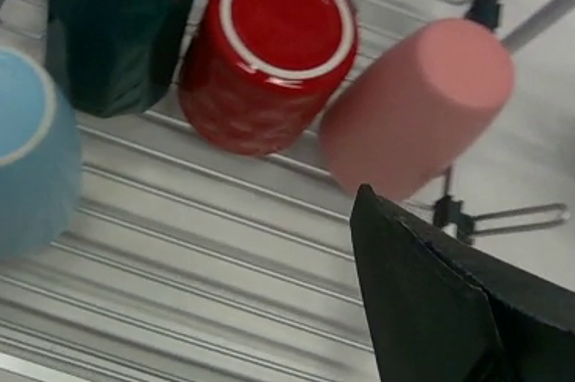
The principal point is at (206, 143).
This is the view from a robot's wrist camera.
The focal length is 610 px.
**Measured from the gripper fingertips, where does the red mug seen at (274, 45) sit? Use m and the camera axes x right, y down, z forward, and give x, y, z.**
[0.042, -0.072, 0.151]

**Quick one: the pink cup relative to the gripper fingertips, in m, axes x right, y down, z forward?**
[0.116, -0.049, 0.135]

